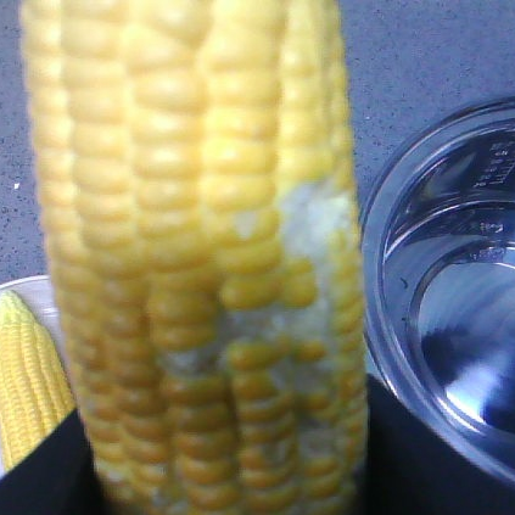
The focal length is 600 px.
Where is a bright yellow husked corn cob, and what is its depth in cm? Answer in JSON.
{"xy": [192, 134], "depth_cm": 7.2}
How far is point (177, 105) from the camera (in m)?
0.071
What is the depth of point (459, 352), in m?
0.396
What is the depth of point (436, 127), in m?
0.341
